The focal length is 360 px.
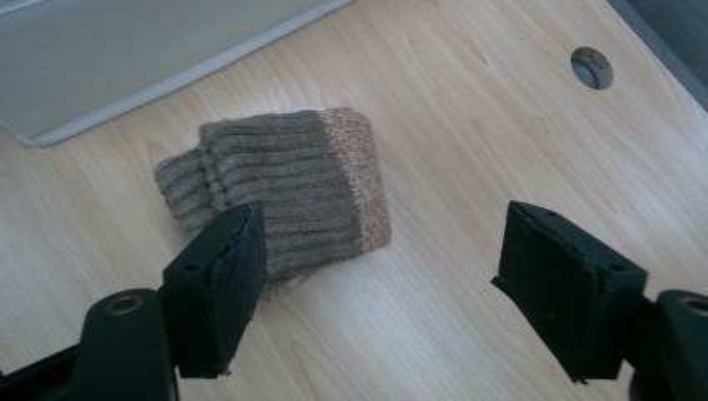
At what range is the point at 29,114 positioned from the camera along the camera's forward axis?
211 millimetres

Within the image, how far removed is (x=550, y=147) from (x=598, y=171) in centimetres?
5.2

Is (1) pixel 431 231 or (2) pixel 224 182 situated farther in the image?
(1) pixel 431 231

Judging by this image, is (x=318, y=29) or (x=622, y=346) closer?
(x=622, y=346)

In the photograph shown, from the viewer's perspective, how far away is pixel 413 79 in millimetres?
312

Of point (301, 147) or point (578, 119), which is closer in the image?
point (301, 147)

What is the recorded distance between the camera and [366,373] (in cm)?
24.1

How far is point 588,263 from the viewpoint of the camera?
0.224 ft

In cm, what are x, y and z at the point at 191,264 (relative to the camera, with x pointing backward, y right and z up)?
(-6.9, -3.1, -1.2)

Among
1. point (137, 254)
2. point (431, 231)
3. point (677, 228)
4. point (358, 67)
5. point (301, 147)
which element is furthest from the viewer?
point (677, 228)

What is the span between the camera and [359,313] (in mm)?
250

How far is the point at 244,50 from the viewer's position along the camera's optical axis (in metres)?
0.28

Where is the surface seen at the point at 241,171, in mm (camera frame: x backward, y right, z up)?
(-175, -54, 14)

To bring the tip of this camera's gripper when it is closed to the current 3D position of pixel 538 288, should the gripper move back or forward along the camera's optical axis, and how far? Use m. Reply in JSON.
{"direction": "back", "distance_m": 0.029}

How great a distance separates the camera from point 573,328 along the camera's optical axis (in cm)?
7.2

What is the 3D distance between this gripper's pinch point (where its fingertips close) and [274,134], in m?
0.10

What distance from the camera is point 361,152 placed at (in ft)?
0.69

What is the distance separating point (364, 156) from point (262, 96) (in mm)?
114

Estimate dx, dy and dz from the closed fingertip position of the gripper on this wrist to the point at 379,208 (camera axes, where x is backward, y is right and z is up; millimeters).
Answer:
(-95, 6, 2)

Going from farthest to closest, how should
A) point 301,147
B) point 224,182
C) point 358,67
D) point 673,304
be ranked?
point 358,67 → point 301,147 → point 224,182 → point 673,304

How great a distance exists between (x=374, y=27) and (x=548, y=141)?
185mm

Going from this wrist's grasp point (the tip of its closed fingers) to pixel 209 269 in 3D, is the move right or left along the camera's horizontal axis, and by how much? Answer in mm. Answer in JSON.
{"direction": "left", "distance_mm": 36}

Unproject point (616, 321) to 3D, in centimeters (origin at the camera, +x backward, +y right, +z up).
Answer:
(-6.7, 4.9, -2.3)

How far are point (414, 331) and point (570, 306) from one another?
0.20 metres

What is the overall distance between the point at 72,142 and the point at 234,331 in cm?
23.9

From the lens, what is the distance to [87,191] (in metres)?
0.23

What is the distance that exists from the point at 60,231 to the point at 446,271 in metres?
0.26
